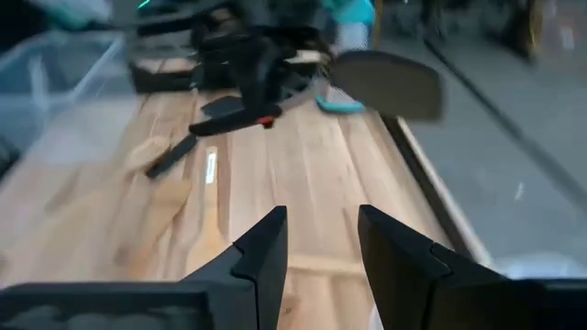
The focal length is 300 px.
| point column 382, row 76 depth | 252 millimetres. |
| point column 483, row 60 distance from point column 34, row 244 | 3608 millimetres. |
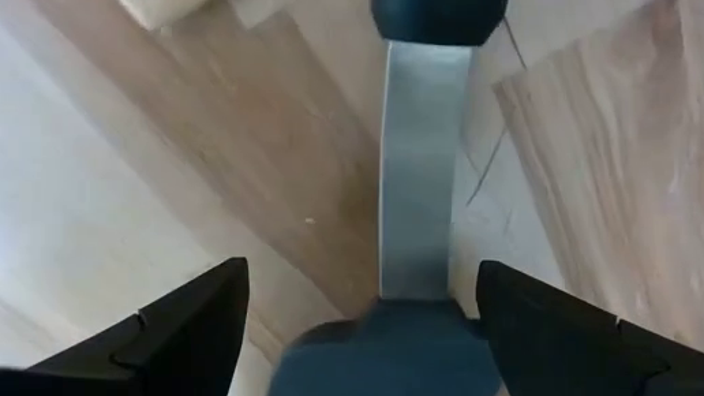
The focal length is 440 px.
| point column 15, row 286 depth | 128 millimetres. |
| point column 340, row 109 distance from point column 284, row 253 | 46 millimetres. |
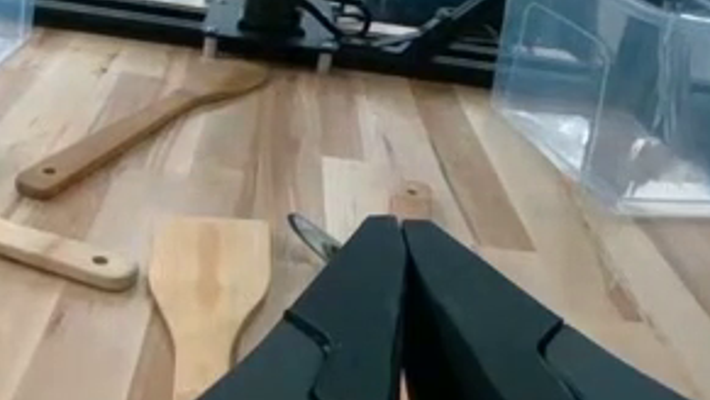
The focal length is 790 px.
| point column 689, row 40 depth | 502 millimetres. |
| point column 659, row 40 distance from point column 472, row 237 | 181 millimetres. |
